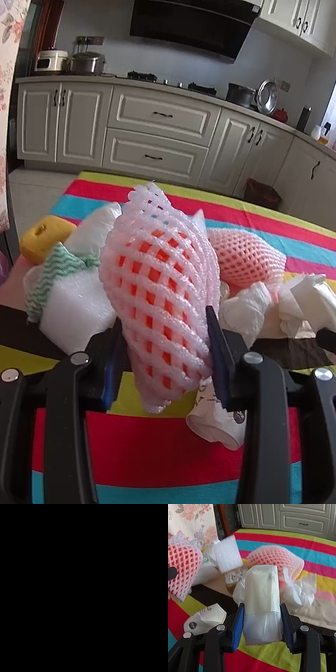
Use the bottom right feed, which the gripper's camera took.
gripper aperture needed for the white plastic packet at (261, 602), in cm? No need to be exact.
Approximately 4 centimetres.
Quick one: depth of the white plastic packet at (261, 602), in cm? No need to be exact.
Approximately 11 centimetres.
